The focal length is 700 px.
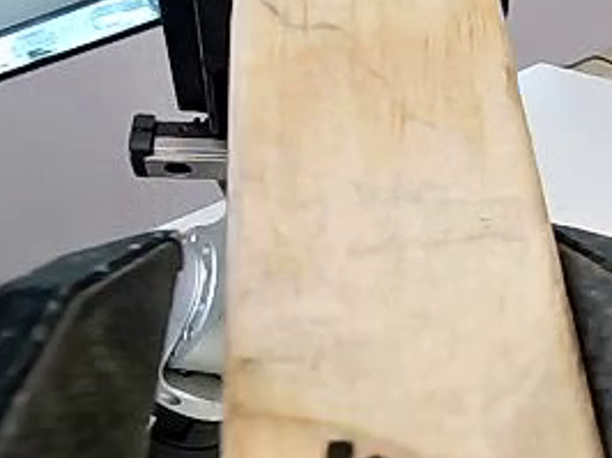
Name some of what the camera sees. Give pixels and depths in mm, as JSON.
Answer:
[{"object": "loose wooden leg", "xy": [380, 113], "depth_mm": 89}]

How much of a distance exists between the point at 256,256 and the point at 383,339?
1.8cm

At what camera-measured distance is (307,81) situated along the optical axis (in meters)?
0.09

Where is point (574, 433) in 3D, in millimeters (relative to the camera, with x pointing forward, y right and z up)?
(69, 27, -21)

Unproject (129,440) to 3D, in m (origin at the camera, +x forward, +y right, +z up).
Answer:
(0.084, -0.021, -0.025)

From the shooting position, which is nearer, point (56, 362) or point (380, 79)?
point (56, 362)

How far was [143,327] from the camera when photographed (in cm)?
8.9

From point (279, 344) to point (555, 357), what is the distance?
1.16 inches

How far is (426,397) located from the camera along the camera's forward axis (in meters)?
0.07

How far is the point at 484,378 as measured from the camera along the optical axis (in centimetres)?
7.2

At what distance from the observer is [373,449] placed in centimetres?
6.9

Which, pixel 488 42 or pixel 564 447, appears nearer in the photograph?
pixel 564 447

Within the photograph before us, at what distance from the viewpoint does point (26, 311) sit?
0.240 feet

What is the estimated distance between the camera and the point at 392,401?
7.2cm

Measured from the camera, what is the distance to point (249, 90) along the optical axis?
0.09 meters

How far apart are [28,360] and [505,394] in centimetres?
4.7
